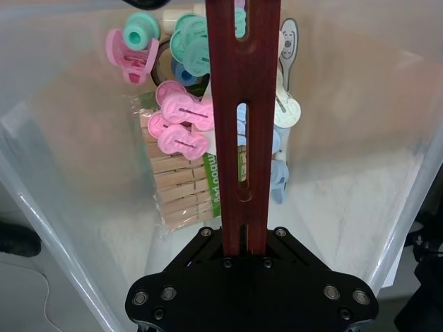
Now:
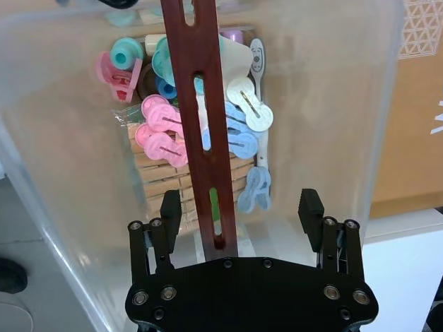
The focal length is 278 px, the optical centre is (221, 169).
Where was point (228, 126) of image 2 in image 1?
hidden
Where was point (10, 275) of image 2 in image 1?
[25, 239]
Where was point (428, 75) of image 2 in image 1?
[392, 13]
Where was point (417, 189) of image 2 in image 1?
[390, 128]
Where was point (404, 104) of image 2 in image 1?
[371, 42]
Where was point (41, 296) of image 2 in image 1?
[54, 261]
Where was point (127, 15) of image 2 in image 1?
out of view
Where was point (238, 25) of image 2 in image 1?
out of view
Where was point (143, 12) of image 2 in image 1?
out of view
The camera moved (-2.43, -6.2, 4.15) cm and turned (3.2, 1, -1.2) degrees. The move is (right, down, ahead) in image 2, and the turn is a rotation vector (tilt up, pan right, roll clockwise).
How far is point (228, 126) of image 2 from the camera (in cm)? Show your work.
Same point in image 1: hidden, so can't triangulate
Depth by eye ≈ 25.6 cm
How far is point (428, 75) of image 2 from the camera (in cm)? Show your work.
Same point in image 1: (392, 13)
Lens distortion: small
With the camera's turn undone = (392, 13) rotated by (-3.2, -1, 1.2) degrees = (384, 38)
Parallax in x = 384 − 428 = -44 px
Pixels from centre = 384 − 221 = 163 px
Depth = (focal length × move right − pixels from centre × move ahead) / parallax = (278 × (-2.43) − 163 × 4.15) / (-44) = (-675.54 − 676.45) / (-44) = -1351.99 / (-44) = 30.7 cm
